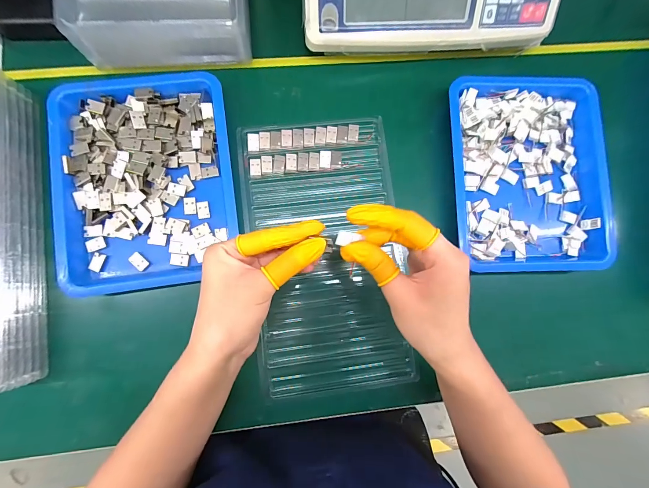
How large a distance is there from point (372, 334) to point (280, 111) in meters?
0.270

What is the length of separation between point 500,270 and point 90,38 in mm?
482

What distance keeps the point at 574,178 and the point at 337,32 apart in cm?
32.3

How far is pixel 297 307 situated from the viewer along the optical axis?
0.324m

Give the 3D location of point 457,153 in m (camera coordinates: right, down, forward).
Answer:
(0.144, -0.098, 0.328)

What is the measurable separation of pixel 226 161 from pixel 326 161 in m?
0.106

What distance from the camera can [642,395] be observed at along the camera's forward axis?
4.156ft

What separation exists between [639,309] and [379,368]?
0.312m

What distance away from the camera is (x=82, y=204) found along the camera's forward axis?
306mm

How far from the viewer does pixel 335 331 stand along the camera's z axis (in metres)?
0.327

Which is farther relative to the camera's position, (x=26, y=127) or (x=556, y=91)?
(x=556, y=91)

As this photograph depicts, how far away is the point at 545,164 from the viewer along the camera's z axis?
13.73 inches

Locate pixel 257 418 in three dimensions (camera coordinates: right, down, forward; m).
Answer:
(-0.067, 0.175, 0.305)

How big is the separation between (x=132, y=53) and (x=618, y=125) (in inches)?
24.32

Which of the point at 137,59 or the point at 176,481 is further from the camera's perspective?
the point at 137,59

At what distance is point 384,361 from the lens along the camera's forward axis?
0.325 m

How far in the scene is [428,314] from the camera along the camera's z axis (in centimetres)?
21.1

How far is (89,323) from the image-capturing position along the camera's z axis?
30.9 cm

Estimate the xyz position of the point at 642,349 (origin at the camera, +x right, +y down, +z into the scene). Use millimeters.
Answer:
(356, 117, 339)

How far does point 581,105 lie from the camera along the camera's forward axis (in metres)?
0.351

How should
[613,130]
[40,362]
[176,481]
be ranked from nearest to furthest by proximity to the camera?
[176,481], [40,362], [613,130]

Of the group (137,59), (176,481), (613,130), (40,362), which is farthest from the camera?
(613,130)

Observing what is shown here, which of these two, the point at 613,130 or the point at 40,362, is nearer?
the point at 40,362
